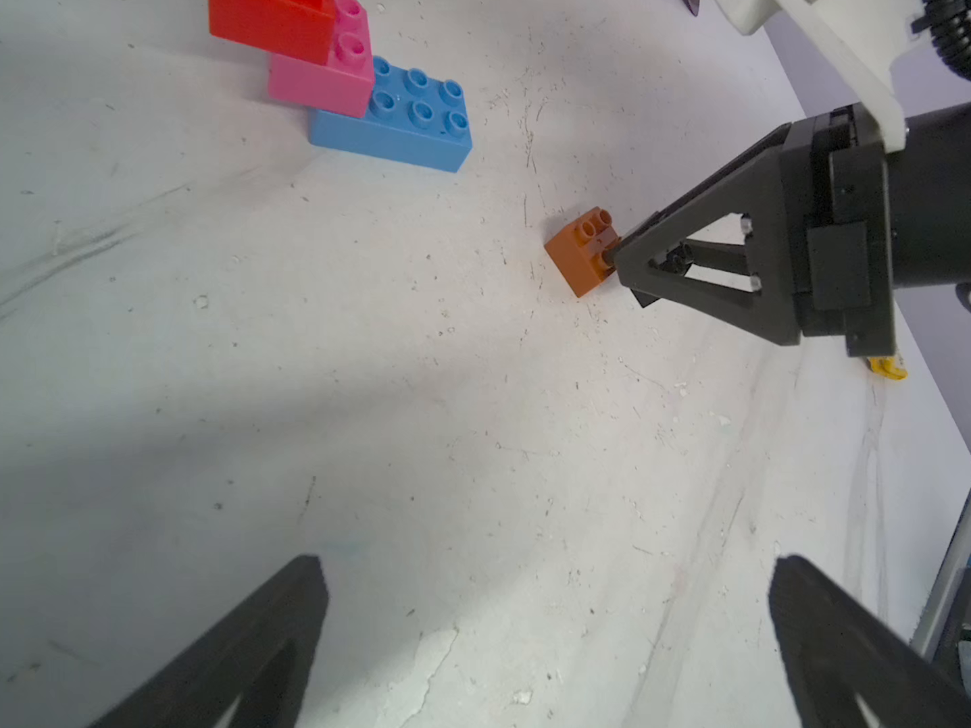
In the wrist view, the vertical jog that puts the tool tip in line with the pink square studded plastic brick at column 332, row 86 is 86 mm up.
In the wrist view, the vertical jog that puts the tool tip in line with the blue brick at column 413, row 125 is 71 mm up.
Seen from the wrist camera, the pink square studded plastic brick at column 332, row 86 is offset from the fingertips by 77 mm left.
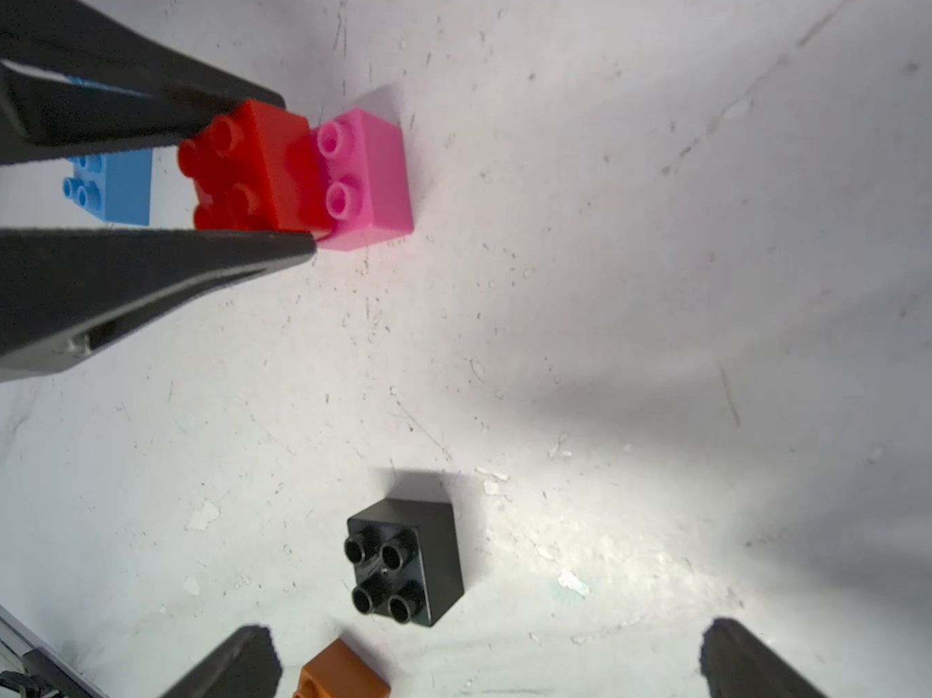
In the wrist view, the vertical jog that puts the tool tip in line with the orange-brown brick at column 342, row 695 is 93 mm down.
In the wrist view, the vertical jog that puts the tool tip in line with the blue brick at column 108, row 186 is 69 mm up.
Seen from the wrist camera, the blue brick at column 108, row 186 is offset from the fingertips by 173 mm left.
